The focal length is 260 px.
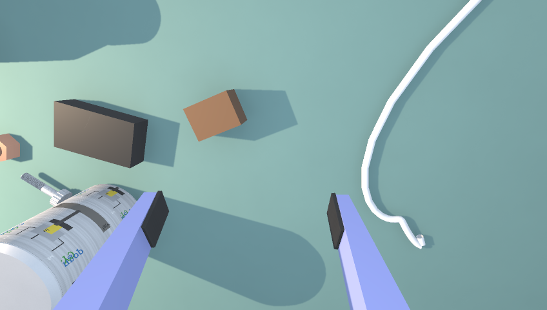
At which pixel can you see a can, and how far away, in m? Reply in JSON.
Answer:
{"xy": [57, 247], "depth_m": 0.190}

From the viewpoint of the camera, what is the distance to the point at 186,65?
23.4cm

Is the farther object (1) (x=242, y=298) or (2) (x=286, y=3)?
(1) (x=242, y=298)

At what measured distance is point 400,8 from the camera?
20.6cm

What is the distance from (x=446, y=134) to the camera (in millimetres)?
229

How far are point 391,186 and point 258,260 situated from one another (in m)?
0.160

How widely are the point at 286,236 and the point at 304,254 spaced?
1.15 inches

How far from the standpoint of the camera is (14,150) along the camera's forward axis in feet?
0.886

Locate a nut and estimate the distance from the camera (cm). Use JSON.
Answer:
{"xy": [8, 147], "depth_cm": 26.3}

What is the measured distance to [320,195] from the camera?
25.7cm

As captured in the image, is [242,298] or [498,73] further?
[242,298]

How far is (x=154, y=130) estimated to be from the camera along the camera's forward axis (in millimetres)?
255

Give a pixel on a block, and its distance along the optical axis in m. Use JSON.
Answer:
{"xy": [215, 114], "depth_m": 0.216}

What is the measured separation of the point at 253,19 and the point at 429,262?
28.9 cm

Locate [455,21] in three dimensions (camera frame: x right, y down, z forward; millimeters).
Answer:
(139, -102, 199)

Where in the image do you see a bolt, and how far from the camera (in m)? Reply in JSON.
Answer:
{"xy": [48, 189], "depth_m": 0.272}

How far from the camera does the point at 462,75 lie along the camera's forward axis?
0.215 meters

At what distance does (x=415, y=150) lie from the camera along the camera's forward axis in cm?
23.6

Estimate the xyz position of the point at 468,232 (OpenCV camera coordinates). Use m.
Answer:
(0.190, 0.075, 0.253)

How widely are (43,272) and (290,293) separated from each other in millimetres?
225

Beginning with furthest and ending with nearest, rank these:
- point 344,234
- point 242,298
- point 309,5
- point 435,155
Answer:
point 242,298
point 435,155
point 309,5
point 344,234
